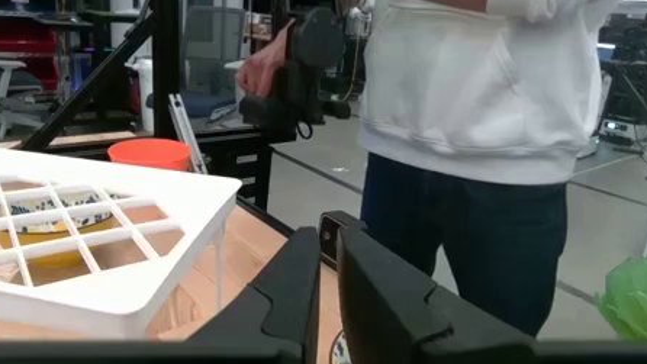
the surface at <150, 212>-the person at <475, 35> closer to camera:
the surface at <150, 212>
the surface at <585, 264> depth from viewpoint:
233 cm
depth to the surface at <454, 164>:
65 cm
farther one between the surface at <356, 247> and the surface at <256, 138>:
the surface at <256, 138>
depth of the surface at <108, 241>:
21 cm
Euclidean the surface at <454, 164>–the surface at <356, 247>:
58 cm
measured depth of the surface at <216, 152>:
84 cm
